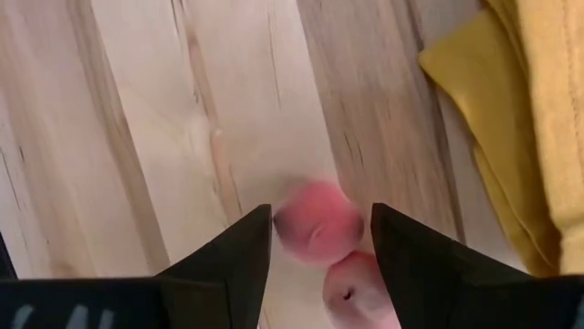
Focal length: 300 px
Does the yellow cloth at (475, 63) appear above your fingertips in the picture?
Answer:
Yes.
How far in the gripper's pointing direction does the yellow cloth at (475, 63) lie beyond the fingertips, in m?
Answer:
Approx. 0.010 m.
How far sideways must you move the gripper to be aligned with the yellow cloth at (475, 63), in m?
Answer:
Probably 0.050 m right.
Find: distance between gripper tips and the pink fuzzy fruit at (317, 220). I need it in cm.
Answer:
The fingertips are 0.5 cm from the pink fuzzy fruit at (317, 220).
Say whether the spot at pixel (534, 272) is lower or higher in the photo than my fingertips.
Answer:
In the photo, the spot at pixel (534, 272) appears lower than the fingertips.
